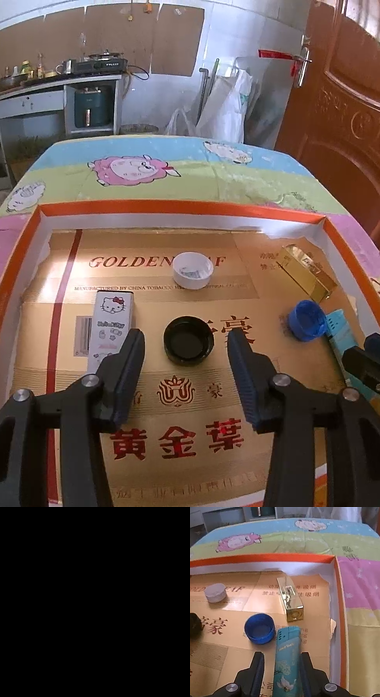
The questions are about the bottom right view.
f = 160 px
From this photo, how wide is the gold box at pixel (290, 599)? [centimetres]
approx. 1.9 centimetres
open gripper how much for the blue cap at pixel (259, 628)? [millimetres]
approx. 30 millimetres
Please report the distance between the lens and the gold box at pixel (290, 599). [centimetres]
approx. 16.9 centimetres
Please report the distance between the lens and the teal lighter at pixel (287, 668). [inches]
approx. 5.0 inches
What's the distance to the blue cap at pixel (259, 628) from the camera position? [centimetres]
approx. 16.2 centimetres
